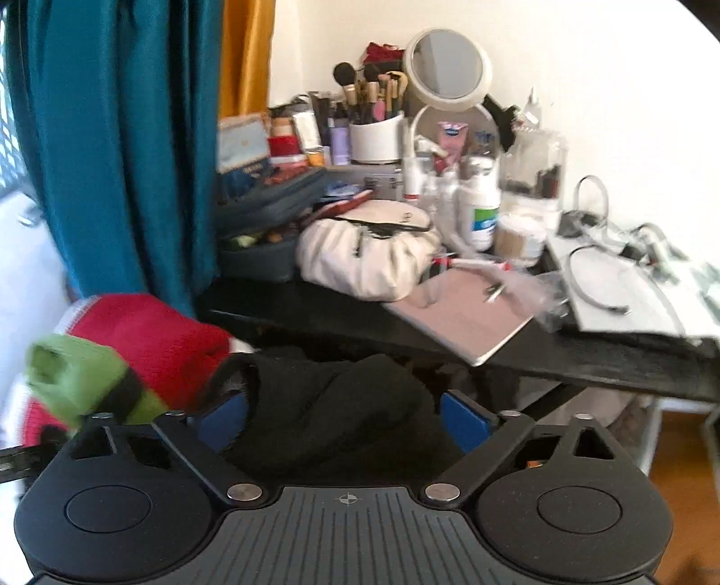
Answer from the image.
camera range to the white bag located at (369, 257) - 49.5 cm
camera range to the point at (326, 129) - 69.8 cm
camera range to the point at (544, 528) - 4.1 cm
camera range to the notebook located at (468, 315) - 47.7 cm
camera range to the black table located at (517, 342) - 43.1 cm
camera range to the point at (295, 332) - 50.1 cm
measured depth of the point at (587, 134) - 61.3 cm
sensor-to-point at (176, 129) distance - 41.2 cm
